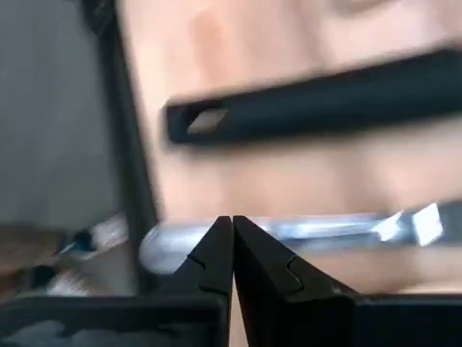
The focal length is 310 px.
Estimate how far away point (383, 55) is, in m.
0.131
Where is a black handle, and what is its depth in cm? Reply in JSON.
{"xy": [325, 101], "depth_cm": 12.3}
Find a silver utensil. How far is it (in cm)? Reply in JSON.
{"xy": [306, 231], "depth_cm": 12.2}
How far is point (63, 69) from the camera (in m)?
1.275
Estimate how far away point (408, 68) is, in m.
0.116
